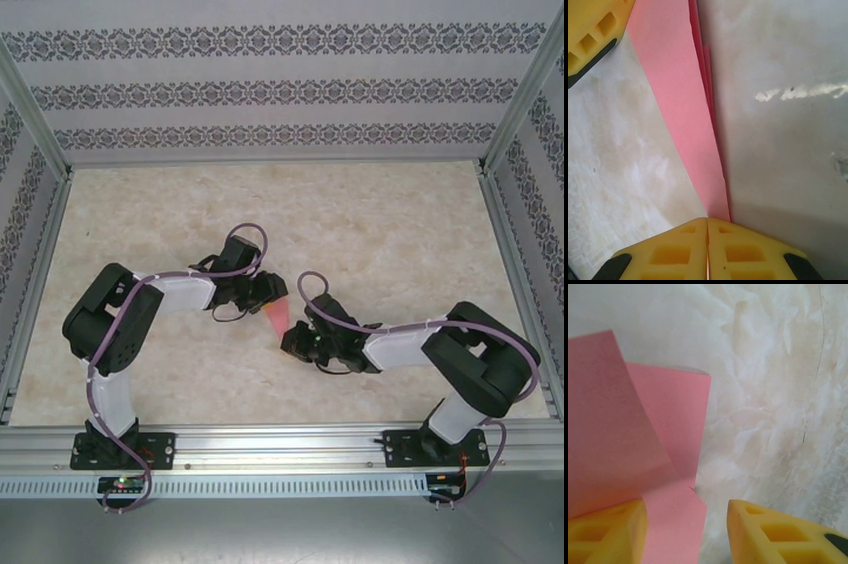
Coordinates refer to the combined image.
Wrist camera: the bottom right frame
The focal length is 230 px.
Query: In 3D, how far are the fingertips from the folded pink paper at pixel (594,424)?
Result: 5.0 centimeters
